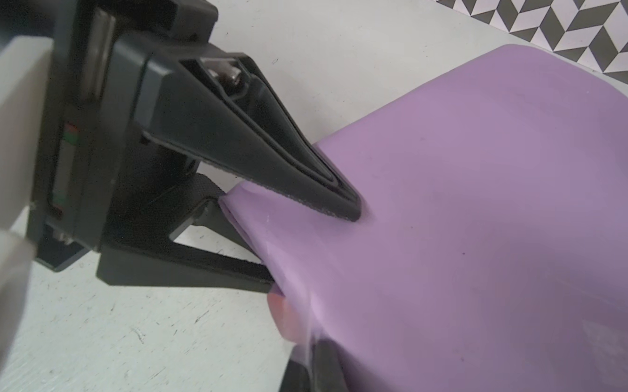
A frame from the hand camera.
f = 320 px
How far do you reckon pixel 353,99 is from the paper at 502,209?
I get 7.6 in.
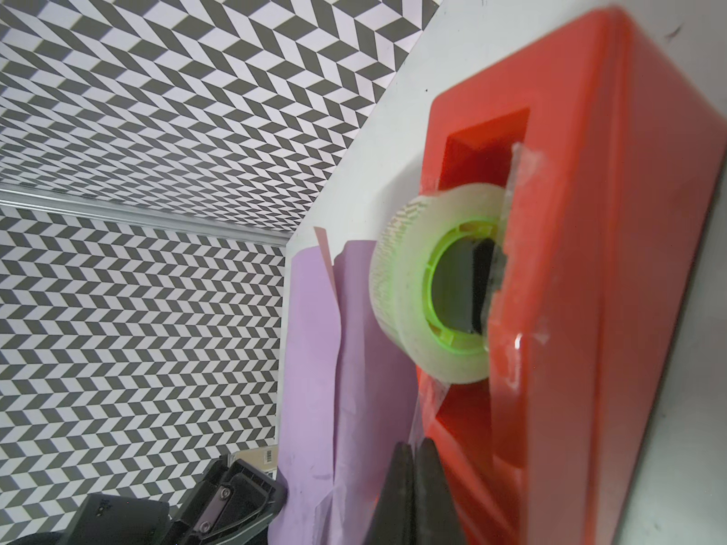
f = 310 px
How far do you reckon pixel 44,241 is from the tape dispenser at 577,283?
I get 34.6 in.
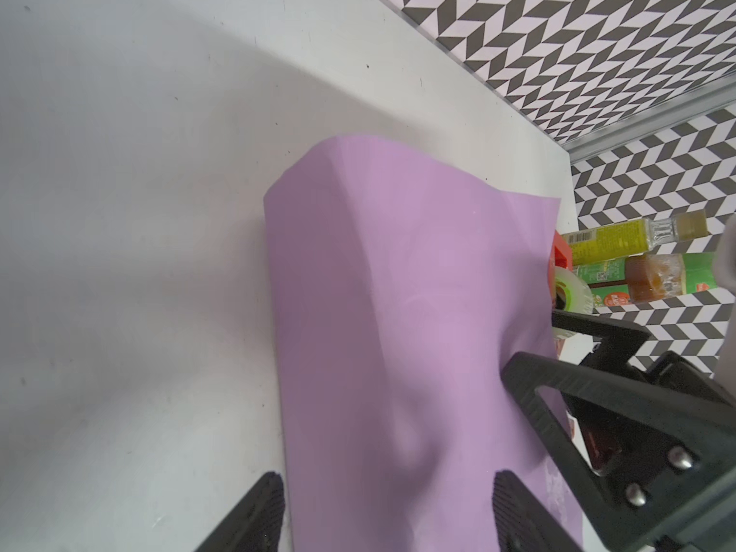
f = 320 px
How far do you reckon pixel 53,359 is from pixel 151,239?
I get 1.9 in.
